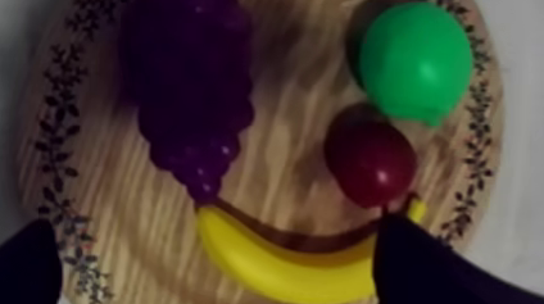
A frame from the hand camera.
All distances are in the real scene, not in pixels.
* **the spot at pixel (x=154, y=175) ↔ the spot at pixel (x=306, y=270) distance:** 9.8 cm.
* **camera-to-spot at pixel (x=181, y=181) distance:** 24.4 cm.
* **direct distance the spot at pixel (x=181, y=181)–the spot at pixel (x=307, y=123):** 8.2 cm.
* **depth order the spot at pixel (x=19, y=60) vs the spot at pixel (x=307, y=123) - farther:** The spot at pixel (x=307, y=123).
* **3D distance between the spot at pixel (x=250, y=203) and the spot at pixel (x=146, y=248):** 6.4 cm.
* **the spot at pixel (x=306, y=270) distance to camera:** 27.2 cm.
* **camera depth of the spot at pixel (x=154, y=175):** 26.0 cm.
